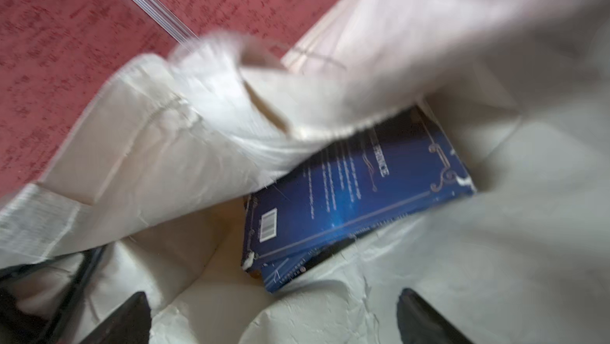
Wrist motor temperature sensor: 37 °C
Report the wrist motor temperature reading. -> The wrist motor temperature is 37 °C.
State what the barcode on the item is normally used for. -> It is normally scanned to identify the product, such as at a checkout.
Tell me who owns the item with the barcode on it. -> I can't tell who owns it from the photo.
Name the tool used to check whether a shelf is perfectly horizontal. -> A spirit level.
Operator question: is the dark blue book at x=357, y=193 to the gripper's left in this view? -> No
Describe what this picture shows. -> A dark blue book with a barcode and decorative borders lies partly covered by crumpled white material, with a mottled red surface behind it.
